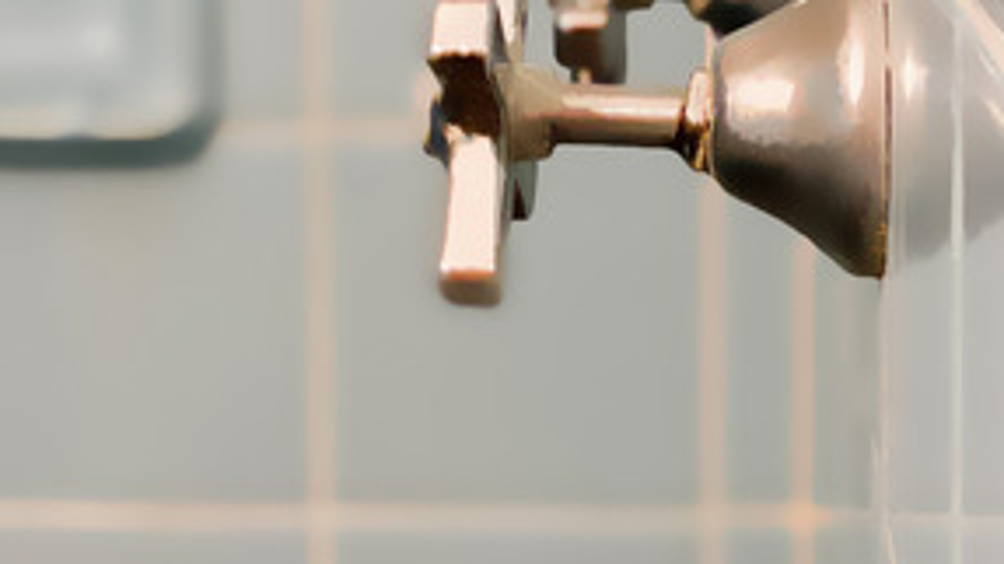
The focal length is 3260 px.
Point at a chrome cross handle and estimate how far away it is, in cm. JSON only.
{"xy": [722, 120], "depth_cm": 55.4}
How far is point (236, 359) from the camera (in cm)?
93.4
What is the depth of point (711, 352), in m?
0.92
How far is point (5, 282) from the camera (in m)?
0.94
